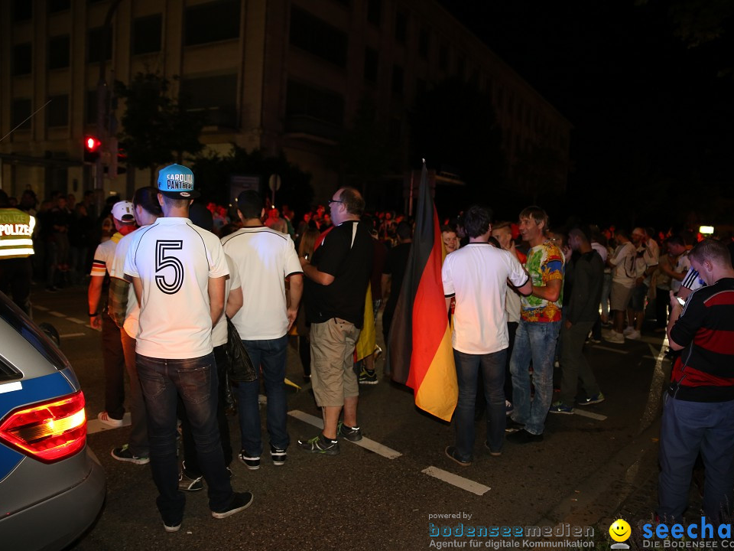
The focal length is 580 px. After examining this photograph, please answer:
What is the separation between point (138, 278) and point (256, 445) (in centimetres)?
171

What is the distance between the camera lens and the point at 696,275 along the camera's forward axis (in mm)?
4098

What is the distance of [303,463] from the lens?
450cm

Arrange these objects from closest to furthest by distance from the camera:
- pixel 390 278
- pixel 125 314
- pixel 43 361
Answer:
pixel 43 361 → pixel 125 314 → pixel 390 278

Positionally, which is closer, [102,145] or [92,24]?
[102,145]

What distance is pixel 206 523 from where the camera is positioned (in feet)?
11.7

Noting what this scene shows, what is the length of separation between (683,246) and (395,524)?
842 cm

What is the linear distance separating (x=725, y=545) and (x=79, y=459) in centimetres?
347

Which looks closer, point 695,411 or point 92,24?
point 695,411

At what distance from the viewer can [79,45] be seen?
111 feet

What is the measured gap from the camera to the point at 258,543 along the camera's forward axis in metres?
3.35

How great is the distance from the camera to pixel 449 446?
4832 mm

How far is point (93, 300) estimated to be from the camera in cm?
487

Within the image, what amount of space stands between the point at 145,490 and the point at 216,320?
55.5 inches

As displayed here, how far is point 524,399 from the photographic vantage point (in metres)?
5.28

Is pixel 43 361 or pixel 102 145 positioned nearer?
pixel 43 361

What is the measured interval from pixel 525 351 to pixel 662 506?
6.23 feet

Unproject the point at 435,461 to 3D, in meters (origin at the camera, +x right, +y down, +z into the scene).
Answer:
(0.55, 1.48, 4.64)

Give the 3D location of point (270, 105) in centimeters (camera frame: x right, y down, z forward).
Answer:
(-449, -787, 2713)

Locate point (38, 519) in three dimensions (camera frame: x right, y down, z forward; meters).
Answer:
(-1.38, 1.03, 2.47)

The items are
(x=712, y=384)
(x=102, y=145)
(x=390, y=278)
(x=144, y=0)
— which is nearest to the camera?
(x=712, y=384)

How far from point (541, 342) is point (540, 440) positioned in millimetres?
882

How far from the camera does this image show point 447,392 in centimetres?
457
